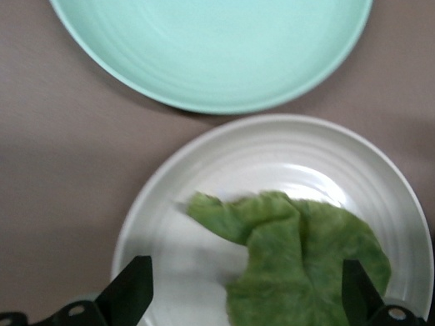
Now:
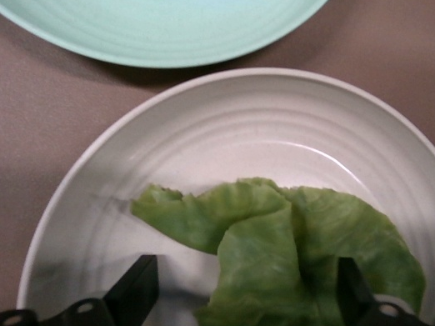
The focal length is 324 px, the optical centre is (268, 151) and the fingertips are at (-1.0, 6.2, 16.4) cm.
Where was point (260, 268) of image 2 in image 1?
[275, 257]
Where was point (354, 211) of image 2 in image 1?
[343, 219]
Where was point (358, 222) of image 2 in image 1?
[346, 227]
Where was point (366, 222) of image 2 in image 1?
[351, 227]
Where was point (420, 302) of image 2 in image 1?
[386, 286]
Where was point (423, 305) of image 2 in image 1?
[388, 288]
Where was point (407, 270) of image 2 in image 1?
[378, 263]
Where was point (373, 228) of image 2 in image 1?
[356, 231]
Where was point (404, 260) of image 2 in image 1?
[377, 256]
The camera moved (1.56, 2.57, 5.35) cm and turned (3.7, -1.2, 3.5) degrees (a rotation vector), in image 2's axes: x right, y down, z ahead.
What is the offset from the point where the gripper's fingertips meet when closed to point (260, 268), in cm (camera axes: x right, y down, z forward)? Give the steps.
In image 1: (275, 257)
Lens distortion: small
Without the rotation = (275, 257) rotated by (-3.7, 1.2, -3.5) degrees = (289, 280)
Disparity in x = 289 - 260 = 29 px
Pixels from centre = 289 - 268 = 21 px
Depth = (focal length · move right - pixels from centre · move ahead) / disparity = (324 · 1.56 - 21 · 5.35) / 29 = (505.44 - 112.35) / 29 = 393.09 / 29 = 13.6 cm
Right of the camera = (x - centre x) · depth / focal length = (260 - 268) · 13.6 / 324 = -0.3 cm
Down from the camera = (y - centre y) · depth / focal length = (268 - 151) · 13.6 / 324 = 4.9 cm
Offset = (right, down, depth) - fingertips = (-0.3, 4.9, 13.6) - (-1.0, 6.2, 16.4) = (0.7, -1.3, -2.8) cm
Between the fingers? maybe
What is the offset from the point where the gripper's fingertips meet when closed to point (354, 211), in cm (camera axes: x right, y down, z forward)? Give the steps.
In image 1: (343, 219)
Lens distortion: small
Without the rotation = (343, 219) rotated by (-3.7, 1.2, -3.5) degrees = (356, 237)
Disparity in y = 237 - 211 = 26 px
Pixels from centre = 237 - 151 = 86 px
Depth = (focal length · move down - pixels from centre · move ahead) / disparity = (324 · 2.57 - 86 · 5.35) / 26 = (832.68 - 460.1) / 26 = 372.58 / 26 = 14.3 cm
Right of the camera = (x - centre x) · depth / focal length = (354 - 268) · 14.3 / 324 = 3.8 cm
Down from the camera = (y - centre y) · depth / focal length = (211 - 151) · 14.3 / 324 = 2.6 cm
Offset = (right, down, depth) - fingertips = (3.8, 2.6, 14.3) - (-1.0, 6.2, 16.4) = (4.8, -3.6, -2.1) cm
Between the fingers? no
